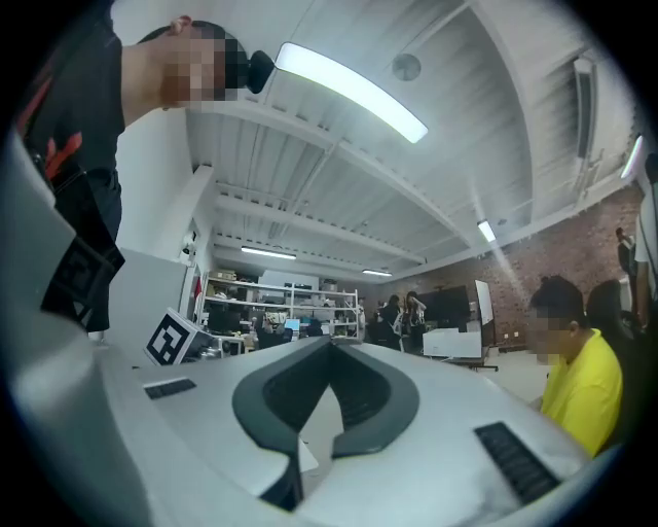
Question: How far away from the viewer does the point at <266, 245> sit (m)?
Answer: It's roughly 3.919 meters from the lens.

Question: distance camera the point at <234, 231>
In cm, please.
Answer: Somewhere near 323.5 centimeters.

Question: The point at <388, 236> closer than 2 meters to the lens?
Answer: No

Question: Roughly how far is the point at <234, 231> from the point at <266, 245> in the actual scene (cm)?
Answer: Roughly 91.1 centimeters in a straight line.

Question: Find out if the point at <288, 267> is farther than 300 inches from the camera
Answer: No

